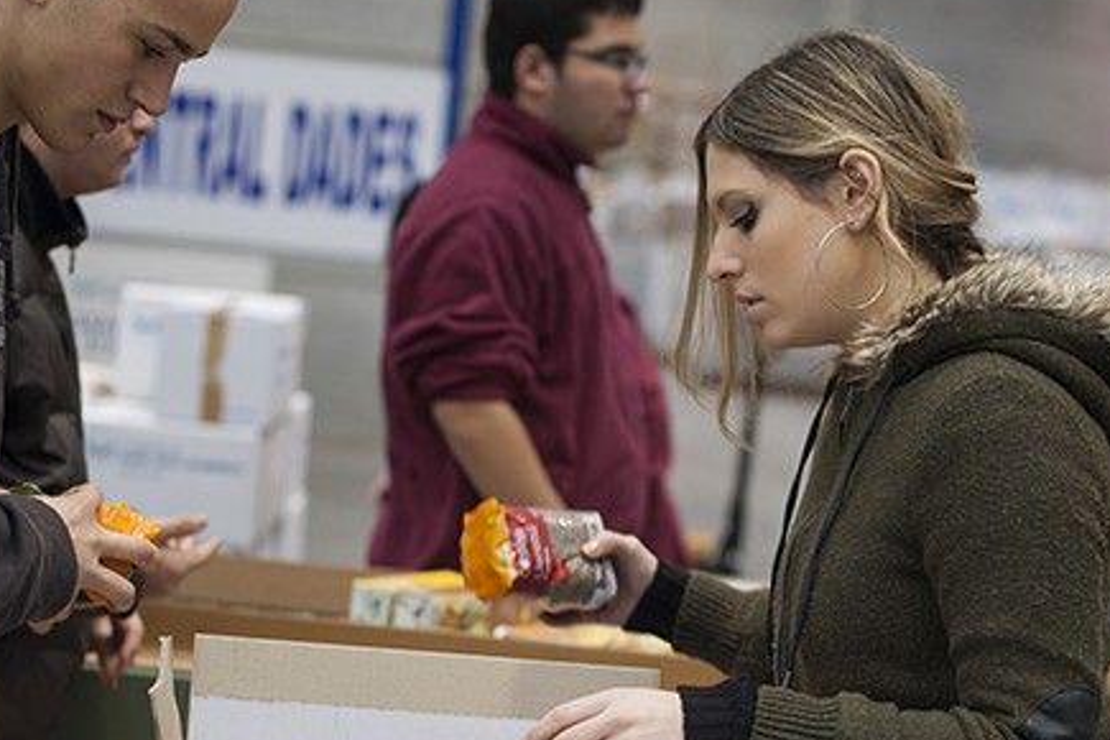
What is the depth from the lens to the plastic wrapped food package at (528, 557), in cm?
222.3
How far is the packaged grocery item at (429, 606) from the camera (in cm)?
298.8
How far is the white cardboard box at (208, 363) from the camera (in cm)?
489.8
